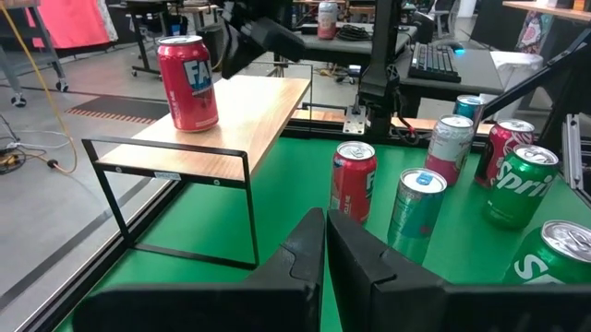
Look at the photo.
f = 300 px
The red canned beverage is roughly 2.4 inches across.
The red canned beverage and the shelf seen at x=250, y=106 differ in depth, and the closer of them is the red canned beverage.
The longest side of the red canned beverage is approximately 4.9 inches.
